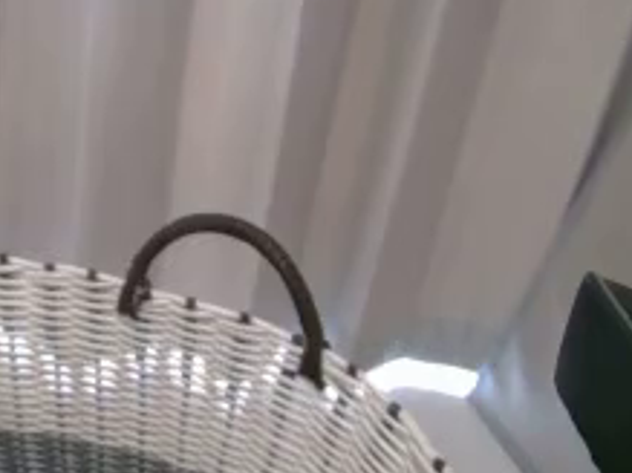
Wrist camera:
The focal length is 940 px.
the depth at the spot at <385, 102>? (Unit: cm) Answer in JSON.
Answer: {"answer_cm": 122.4}
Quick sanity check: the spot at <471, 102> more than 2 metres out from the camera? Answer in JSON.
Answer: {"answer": false}
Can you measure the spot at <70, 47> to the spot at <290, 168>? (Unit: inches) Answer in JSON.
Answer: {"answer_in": 12.6}
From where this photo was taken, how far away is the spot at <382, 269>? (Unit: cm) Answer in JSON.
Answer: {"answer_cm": 134.3}
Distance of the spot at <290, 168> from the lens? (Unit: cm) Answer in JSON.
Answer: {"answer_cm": 122.9}
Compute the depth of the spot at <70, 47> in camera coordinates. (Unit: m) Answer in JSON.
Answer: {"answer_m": 1.089}
